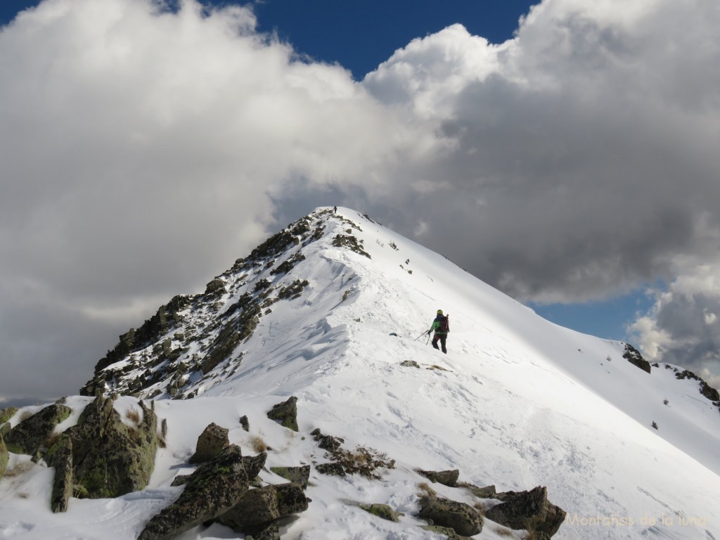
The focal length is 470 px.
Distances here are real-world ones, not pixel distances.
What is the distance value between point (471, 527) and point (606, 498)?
20.2ft

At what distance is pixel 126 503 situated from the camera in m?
7.14

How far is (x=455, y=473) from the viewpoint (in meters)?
11.1

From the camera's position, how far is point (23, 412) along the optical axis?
26.5 ft

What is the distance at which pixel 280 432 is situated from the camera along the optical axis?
11.3m

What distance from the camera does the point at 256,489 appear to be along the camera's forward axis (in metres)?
7.31

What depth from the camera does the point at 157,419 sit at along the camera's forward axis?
955 cm

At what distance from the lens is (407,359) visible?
2041 centimetres

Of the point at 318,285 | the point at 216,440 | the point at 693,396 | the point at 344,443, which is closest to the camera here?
the point at 216,440

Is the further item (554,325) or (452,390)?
(554,325)

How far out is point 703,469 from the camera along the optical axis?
699 inches

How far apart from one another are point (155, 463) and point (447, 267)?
50426 millimetres

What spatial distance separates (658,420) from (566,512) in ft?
108

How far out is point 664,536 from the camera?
1135 cm

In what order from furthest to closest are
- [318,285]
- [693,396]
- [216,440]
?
[693,396] → [318,285] → [216,440]

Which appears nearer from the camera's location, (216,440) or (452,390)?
(216,440)

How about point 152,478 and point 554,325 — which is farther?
point 554,325

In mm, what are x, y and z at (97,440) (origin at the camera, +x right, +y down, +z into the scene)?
(-4406, 2861, 7949)

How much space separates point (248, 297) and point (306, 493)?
3590 centimetres

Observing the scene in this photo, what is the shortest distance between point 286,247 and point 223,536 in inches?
1879

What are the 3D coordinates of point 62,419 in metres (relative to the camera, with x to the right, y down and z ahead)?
(-5.06, 2.54, 8.07)

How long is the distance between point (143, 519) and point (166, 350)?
129ft

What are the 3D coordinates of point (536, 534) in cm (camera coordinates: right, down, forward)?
(352, 527, 944)
